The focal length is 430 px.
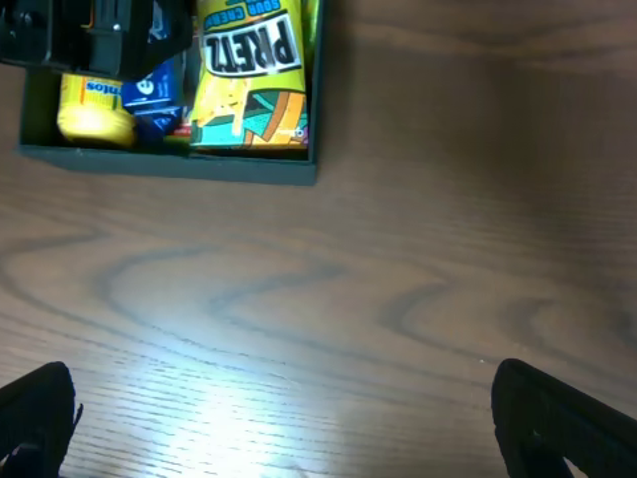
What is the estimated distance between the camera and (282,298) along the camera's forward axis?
34.2cm

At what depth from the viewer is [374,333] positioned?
0.343m

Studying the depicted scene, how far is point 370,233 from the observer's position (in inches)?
13.64

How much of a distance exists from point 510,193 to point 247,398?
262mm

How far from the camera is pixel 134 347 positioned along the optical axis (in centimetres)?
33.6

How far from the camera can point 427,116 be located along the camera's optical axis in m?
0.352

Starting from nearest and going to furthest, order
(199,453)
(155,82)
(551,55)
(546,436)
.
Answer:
(546,436) < (155,82) < (199,453) < (551,55)

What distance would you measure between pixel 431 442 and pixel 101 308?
0.283 metres

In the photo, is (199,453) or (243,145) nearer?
(243,145)

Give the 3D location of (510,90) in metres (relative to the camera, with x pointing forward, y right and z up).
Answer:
(0.355, 0.151, 0.117)

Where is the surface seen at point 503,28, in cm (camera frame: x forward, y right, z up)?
(35.7, 14.7, 16.8)

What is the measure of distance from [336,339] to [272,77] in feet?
0.654

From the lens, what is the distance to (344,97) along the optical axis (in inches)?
13.79

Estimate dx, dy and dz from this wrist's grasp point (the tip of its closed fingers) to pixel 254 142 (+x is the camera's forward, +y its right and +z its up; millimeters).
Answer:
(185, -33, 98)

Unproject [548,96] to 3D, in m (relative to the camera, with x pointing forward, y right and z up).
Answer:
(0.356, 0.180, 0.113)

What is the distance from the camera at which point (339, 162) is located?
0.348 metres

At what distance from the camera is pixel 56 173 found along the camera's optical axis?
340mm

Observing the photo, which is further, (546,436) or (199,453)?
(199,453)

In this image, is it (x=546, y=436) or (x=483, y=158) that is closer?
(x=546, y=436)

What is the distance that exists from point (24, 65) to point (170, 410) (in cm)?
26.8

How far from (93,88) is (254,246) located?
0.534ft

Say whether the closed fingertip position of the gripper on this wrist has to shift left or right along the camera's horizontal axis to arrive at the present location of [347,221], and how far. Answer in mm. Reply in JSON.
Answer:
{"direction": "right", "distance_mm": 31}

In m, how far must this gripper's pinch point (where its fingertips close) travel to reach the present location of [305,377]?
0.256

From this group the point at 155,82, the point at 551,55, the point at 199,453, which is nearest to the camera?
the point at 155,82

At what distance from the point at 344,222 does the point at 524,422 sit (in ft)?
0.879

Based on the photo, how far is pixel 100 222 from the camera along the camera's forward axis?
33.9 cm

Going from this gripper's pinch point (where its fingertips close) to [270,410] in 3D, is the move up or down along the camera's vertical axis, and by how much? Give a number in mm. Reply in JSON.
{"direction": "down", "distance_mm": 101}
